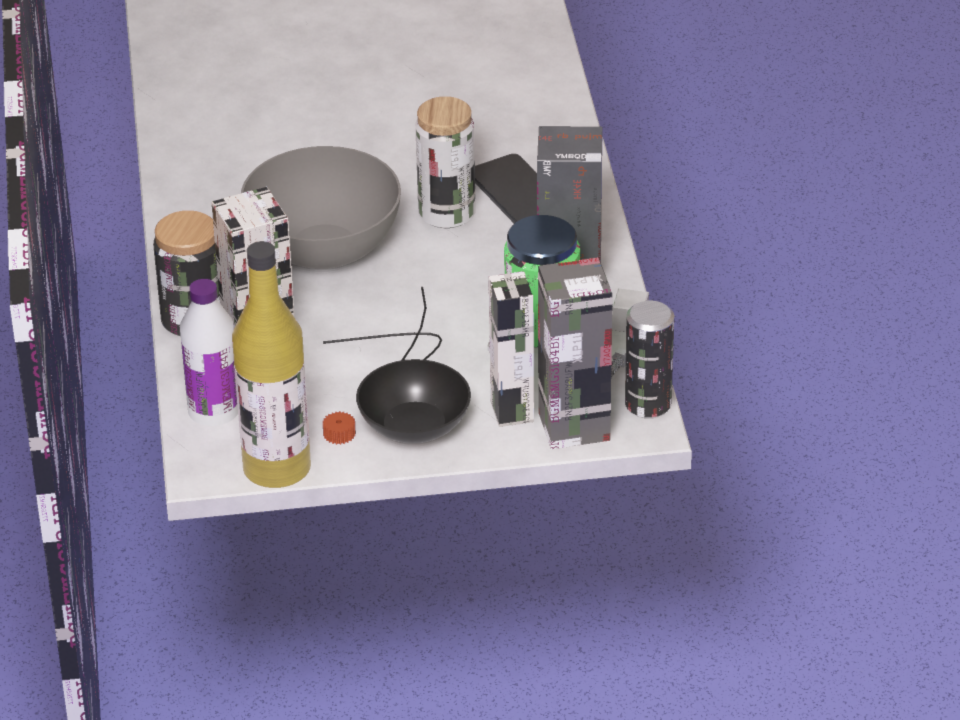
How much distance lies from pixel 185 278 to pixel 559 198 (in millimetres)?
441

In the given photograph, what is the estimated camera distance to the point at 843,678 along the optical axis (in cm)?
413.5

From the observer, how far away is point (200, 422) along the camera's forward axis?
3.552 m

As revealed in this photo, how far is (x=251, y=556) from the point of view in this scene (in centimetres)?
433.5

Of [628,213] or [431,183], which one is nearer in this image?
[431,183]

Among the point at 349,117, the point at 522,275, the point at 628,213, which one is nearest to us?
the point at 522,275

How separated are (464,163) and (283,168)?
22.7cm

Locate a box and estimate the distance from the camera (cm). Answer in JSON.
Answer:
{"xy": [511, 349], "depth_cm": 347.3}

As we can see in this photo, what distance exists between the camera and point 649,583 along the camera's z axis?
4.281 metres

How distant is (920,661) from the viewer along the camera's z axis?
415.7 centimetres

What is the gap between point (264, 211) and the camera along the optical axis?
11.543ft

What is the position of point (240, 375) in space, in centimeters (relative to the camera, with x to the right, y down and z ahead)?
(-25.8, 1.7, 338.4)

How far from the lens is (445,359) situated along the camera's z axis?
3.637 metres

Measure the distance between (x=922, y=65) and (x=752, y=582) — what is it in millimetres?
1301

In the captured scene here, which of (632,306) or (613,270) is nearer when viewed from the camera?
(632,306)

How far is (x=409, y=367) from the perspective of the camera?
140.60 inches

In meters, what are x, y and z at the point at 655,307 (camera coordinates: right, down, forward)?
(0.195, -0.058, 3.490)

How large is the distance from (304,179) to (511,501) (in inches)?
29.72
